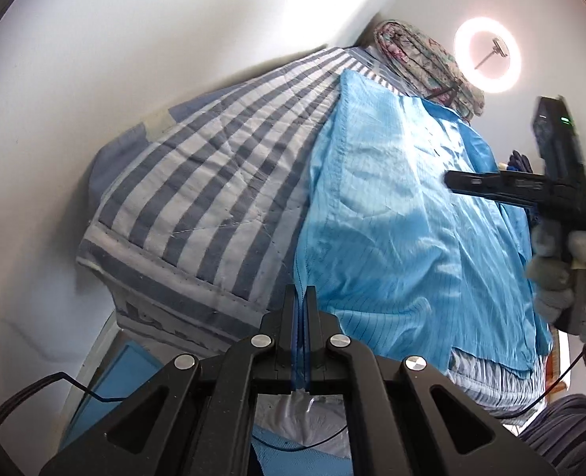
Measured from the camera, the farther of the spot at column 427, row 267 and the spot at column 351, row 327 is the spot at column 427, row 267.
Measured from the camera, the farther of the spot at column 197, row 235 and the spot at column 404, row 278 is the spot at column 404, row 278.
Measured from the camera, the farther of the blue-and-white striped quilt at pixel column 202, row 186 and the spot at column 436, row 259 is the spot at column 436, row 259.
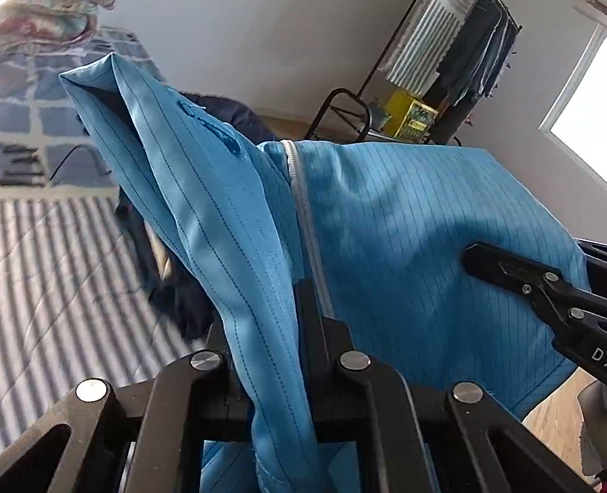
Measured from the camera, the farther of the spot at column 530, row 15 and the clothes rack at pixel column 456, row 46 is the spot at column 530, row 15.
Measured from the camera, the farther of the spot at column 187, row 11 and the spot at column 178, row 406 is the spot at column 187, row 11.
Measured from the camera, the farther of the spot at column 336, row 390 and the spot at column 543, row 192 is the spot at column 543, row 192.
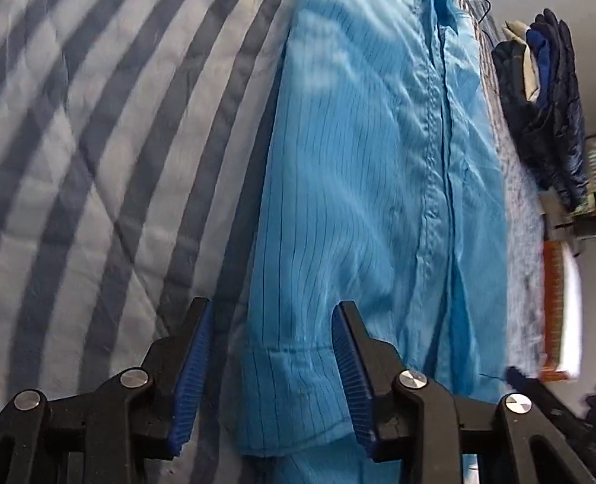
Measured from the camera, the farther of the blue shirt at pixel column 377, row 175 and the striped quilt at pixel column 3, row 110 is the blue shirt.
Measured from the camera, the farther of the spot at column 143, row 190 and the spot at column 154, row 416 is the spot at column 143, row 190.
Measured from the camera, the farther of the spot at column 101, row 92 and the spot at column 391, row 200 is the spot at column 391, row 200.
